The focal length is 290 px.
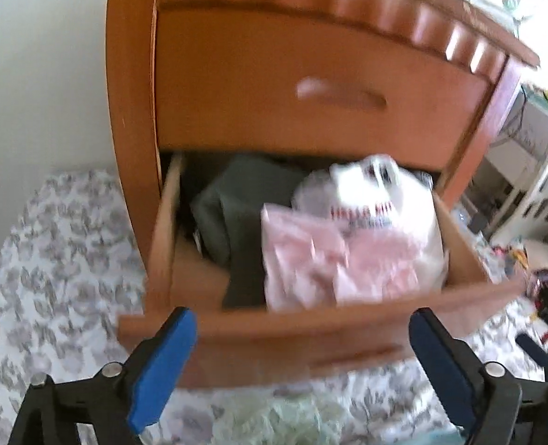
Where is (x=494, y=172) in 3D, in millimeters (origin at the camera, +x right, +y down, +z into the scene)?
(776, -189, 788)

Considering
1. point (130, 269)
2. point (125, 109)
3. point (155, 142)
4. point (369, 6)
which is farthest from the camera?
point (130, 269)

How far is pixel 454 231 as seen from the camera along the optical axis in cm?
32.0

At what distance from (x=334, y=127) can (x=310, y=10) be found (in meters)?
0.127

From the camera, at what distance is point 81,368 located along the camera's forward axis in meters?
0.325

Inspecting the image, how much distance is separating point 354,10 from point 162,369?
0.929 ft

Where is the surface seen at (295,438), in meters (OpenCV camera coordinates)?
(0.022, 0.294, 0.311)

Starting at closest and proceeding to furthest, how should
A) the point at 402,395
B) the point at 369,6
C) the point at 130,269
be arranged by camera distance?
the point at 369,6 → the point at 402,395 → the point at 130,269

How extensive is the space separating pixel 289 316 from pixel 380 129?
231 mm

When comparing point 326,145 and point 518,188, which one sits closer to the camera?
point 326,145

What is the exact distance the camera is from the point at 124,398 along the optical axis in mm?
61

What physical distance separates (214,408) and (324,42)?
0.451 meters

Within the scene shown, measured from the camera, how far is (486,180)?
812 millimetres

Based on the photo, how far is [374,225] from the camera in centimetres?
27.6

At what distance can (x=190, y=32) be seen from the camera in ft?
0.652

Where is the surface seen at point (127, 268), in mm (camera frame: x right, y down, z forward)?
(-268, 80, 469)

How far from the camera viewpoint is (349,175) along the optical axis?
0.273 m

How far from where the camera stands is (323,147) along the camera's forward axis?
30.4 cm

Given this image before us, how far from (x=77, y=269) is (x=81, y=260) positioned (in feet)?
0.070

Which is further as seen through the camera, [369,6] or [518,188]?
[518,188]

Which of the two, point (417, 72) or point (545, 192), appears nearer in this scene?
point (417, 72)

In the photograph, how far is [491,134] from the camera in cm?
29.5

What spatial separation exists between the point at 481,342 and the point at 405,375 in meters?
0.213
